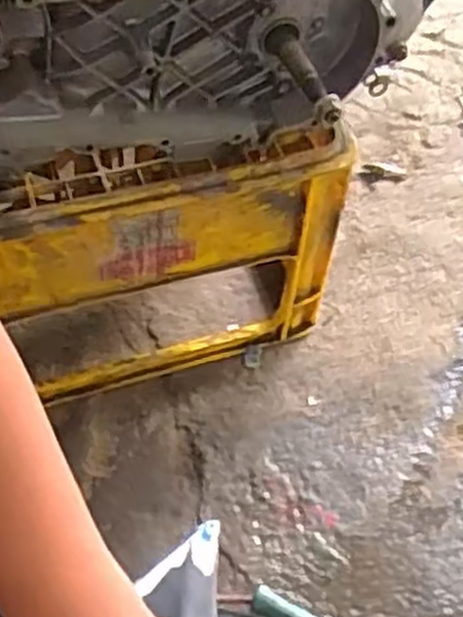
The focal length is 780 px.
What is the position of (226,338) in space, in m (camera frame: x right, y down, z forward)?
(-0.006, 0.033, 0.875)

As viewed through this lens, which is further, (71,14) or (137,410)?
(137,410)

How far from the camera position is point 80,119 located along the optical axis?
640 millimetres

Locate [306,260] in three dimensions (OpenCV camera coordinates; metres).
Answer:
(0.076, -0.050, 0.810)

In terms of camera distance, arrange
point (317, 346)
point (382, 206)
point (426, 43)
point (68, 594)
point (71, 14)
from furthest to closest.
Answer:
1. point (426, 43)
2. point (382, 206)
3. point (317, 346)
4. point (71, 14)
5. point (68, 594)

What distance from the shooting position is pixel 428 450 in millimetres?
843

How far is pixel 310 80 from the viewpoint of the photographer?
2.045 ft

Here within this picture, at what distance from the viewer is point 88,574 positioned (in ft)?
1.24

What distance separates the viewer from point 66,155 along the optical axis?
0.65 m

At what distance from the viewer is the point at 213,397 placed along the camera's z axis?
2.809 ft

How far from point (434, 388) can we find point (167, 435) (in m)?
0.30

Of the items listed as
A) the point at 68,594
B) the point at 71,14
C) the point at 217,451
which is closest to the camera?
the point at 68,594

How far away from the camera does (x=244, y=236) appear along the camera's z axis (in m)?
0.75

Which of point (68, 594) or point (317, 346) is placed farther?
point (317, 346)

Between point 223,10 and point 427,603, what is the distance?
54.7cm

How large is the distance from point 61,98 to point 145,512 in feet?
1.33

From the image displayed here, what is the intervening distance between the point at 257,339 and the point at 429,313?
0.720ft

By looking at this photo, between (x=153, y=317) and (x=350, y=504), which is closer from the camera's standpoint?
(x=350, y=504)

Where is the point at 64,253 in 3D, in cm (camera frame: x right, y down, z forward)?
(-15.1, -4.9, 68.8)

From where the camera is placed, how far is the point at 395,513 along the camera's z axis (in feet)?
2.60

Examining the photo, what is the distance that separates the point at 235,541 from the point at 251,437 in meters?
0.11

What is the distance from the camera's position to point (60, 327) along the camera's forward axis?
917 millimetres

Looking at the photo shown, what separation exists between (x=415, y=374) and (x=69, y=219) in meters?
0.45
